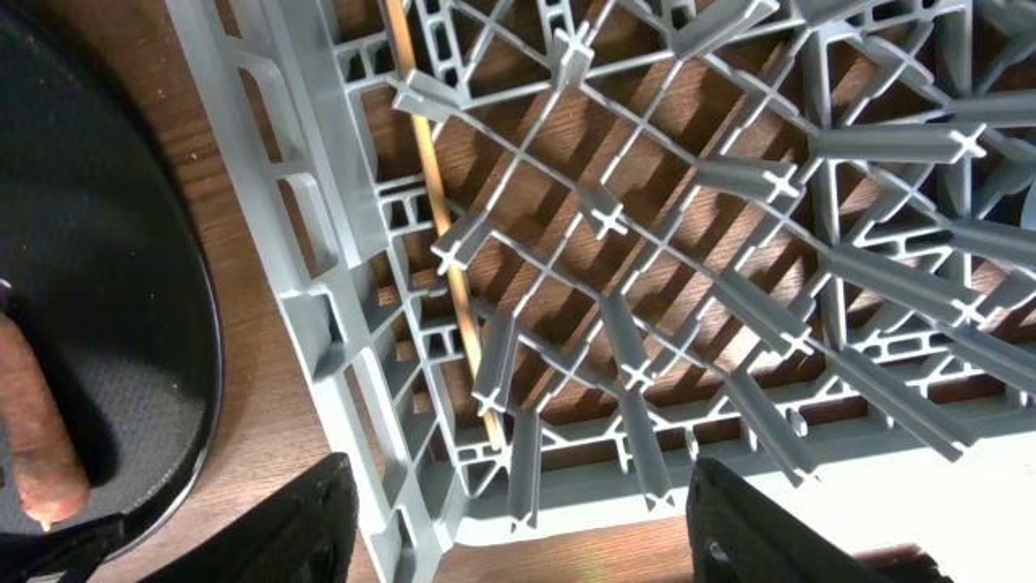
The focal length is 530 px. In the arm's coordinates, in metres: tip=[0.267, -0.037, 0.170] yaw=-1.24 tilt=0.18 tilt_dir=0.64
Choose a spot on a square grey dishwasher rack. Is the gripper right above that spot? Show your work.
Square grey dishwasher rack: at (947, 357)
Where the gripper would land: (533, 280)
Offset right in the image ≈ 0.199 m
Offset up in the image ≈ -0.037 m
Image right, in the arm's axes = (cos(yaw), sin(yaw)) = (cos(-1.24), sin(-1.24)) = (0.325, -0.946)
Image up, in the arm's axes = (-sin(yaw), cos(yaw)) = (0.946, 0.325)
Move = offset right × image right + offset up × image up = 0.199 × (0.325, -0.946) + (-0.037) × (0.946, 0.325) = (0.030, -0.200) m
Goal = tip + move = (0.267, -0.037) + (0.030, -0.200) = (0.297, -0.237) m
Length of the move = √(0.030² + (-0.200)²) = 0.202 m
Lined up (within 0.02 m)? 0.202 ≥ 0.02, so no
